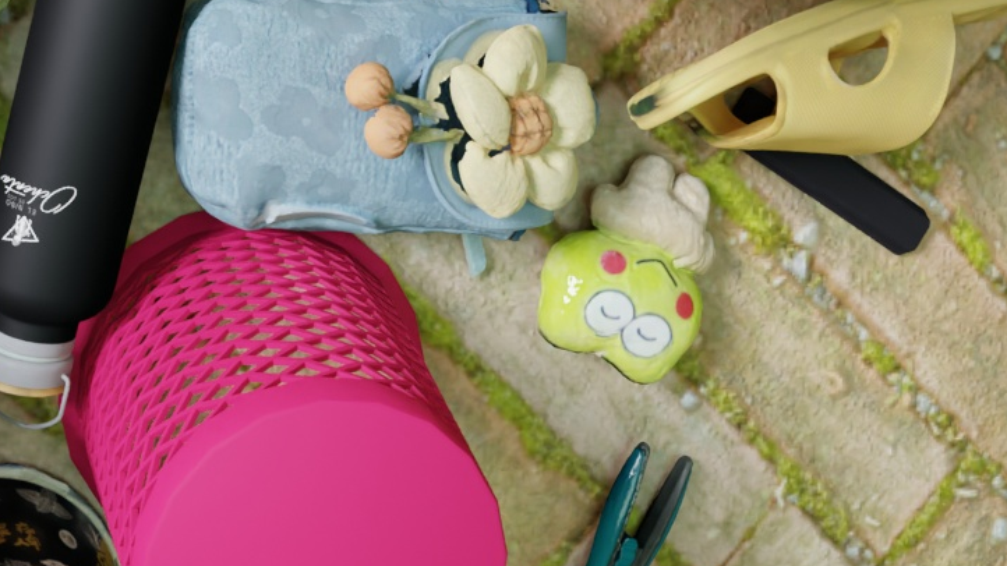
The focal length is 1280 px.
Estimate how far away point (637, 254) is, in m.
0.643
